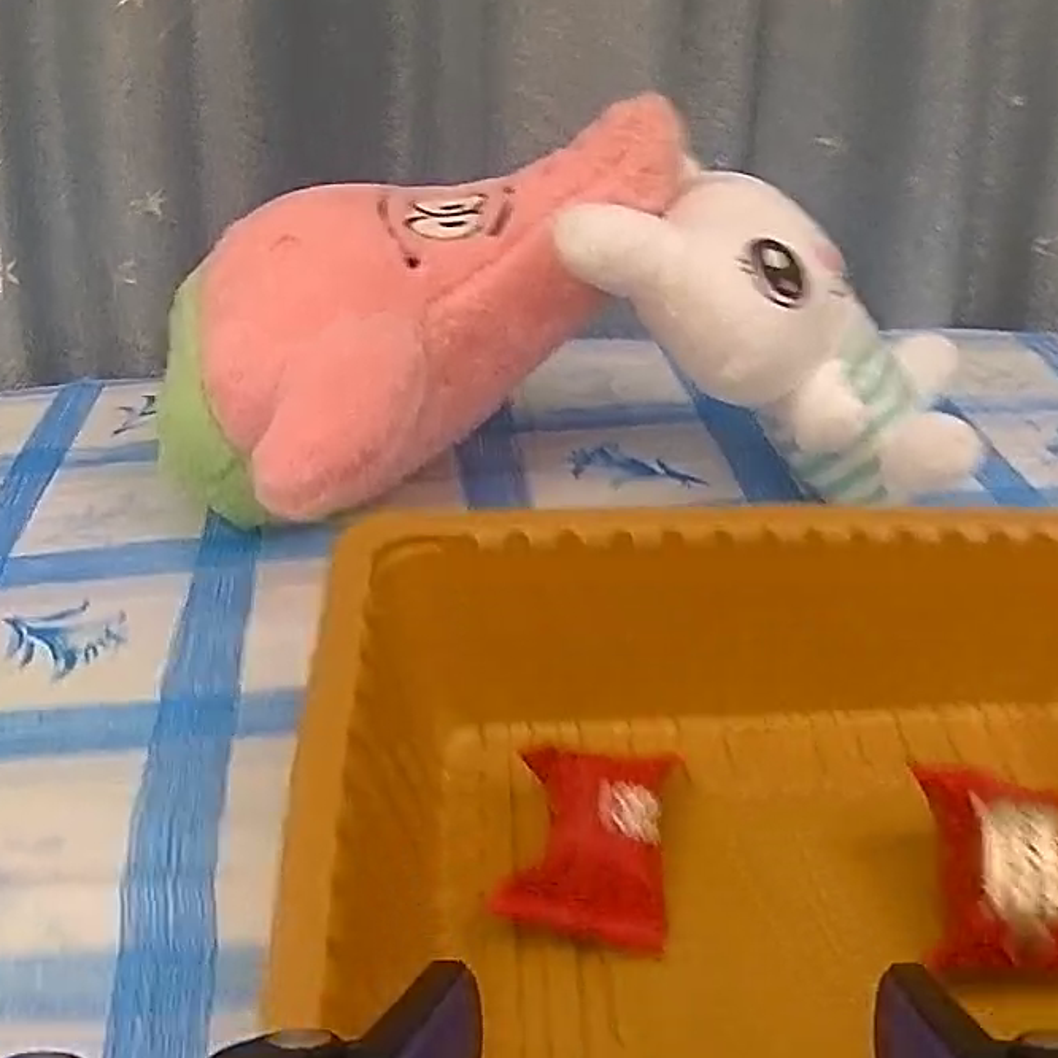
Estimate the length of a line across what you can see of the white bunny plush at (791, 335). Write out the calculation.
True span ≈ 15.9 cm
Opposite edges: (661, 216), (954, 484)
Span in pixels = √((954 - 661)² + (484 - 216)²) = 397 px
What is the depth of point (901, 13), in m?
0.604
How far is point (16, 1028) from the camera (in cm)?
27.4
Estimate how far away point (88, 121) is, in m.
0.562
